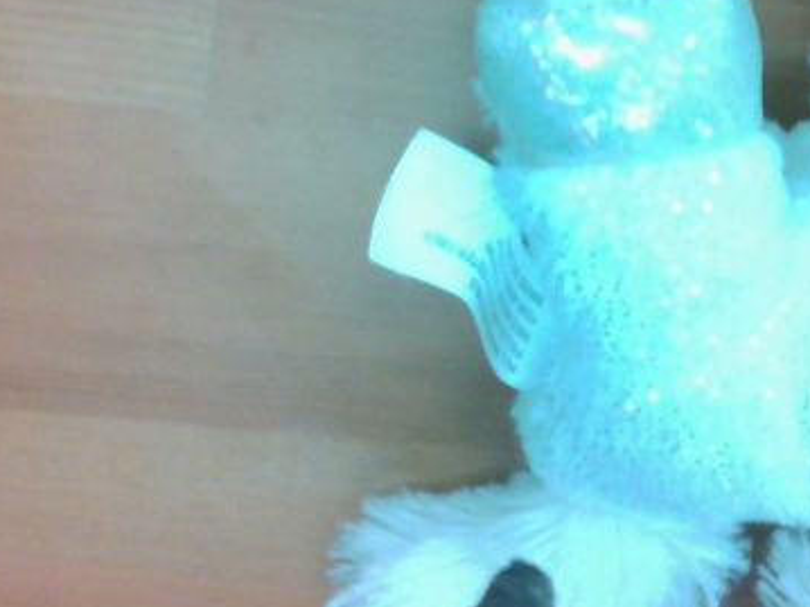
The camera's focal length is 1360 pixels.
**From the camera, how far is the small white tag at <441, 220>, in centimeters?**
22.2

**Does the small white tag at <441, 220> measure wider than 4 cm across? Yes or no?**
No

